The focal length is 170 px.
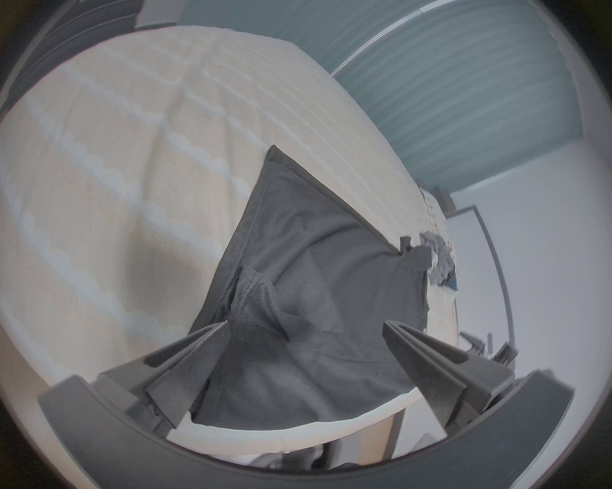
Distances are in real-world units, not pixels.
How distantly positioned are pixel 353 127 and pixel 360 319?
0.62m

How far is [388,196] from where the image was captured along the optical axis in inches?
19.71

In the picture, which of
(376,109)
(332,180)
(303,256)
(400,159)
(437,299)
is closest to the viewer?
(303,256)

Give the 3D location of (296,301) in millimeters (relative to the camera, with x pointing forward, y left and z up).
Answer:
(165, 10, -58)

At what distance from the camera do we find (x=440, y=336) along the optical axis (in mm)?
567

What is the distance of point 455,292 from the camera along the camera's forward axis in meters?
0.70

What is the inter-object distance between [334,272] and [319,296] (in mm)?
43

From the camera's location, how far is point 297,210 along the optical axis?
201 millimetres

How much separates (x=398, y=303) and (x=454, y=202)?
75.46 inches

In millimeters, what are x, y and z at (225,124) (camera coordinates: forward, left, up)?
(169, 101, 152)

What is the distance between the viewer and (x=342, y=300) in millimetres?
212

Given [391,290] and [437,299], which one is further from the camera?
[437,299]

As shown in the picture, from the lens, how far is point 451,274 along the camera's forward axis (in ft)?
2.22

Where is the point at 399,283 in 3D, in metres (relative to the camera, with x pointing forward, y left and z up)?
(0.353, -0.218, -0.091)

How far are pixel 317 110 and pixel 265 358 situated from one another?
0.52 metres

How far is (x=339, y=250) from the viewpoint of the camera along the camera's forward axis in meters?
0.24

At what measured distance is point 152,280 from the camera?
0.09 m

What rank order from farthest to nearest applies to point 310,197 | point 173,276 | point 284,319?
1. point 310,197
2. point 284,319
3. point 173,276

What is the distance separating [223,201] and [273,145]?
113 mm

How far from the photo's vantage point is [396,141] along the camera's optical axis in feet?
4.10

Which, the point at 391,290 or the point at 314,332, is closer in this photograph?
the point at 314,332

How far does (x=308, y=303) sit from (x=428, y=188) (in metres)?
2.11

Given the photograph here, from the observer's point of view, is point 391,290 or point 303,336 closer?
point 303,336
